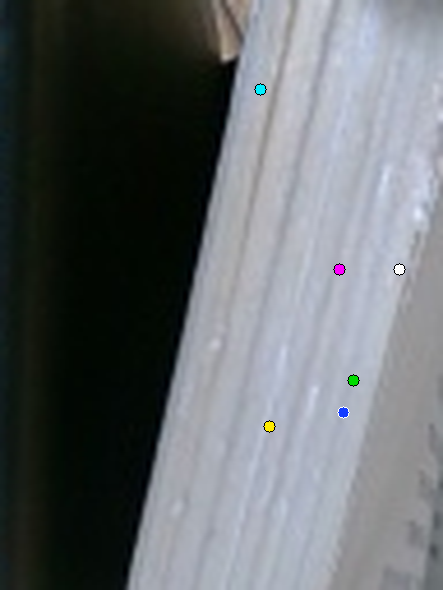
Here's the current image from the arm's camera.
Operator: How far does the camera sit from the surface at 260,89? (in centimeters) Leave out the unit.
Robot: 10.2
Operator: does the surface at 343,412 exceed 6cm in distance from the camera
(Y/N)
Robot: Y
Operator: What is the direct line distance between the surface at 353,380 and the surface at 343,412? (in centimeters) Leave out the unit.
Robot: 0.3
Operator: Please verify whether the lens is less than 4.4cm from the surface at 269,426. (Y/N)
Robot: N
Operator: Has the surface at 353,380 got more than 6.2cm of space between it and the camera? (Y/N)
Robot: Y
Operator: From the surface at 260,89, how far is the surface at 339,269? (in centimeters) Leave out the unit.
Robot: 1.9
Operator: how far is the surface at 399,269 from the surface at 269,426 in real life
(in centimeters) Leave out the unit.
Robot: 2.0
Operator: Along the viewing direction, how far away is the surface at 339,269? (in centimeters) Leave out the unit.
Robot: 10.0
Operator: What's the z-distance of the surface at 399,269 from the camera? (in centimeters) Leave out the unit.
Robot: 10.1
